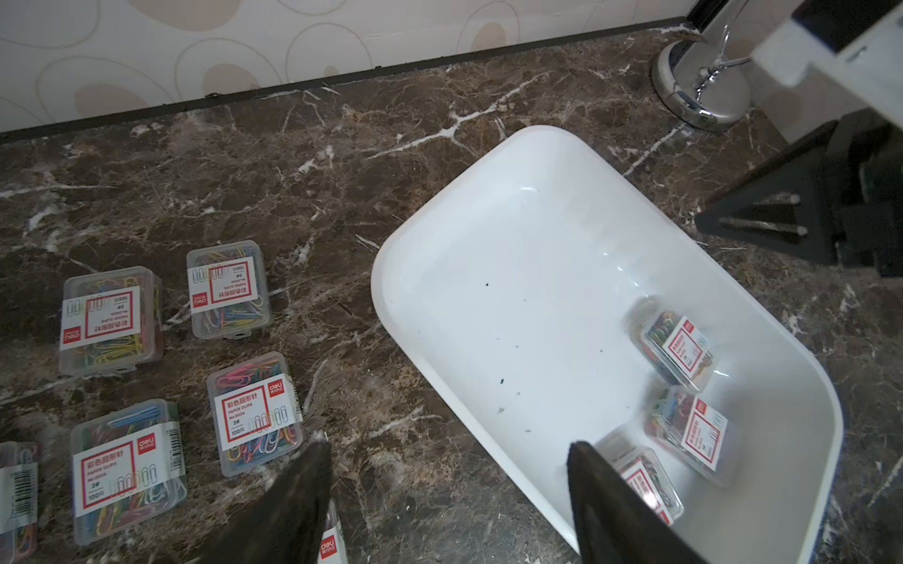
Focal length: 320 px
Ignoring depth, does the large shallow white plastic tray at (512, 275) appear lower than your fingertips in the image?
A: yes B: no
B
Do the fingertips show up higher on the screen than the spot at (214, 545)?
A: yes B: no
A
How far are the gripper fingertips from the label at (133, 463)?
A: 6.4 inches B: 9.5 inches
B
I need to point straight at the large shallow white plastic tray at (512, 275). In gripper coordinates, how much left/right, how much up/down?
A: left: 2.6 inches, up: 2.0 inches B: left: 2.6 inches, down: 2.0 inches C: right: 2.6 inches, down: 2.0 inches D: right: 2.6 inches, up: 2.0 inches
C
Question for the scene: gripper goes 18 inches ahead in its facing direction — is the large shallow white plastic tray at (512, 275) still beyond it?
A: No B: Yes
A
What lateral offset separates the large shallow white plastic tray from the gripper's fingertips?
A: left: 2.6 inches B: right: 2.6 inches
B
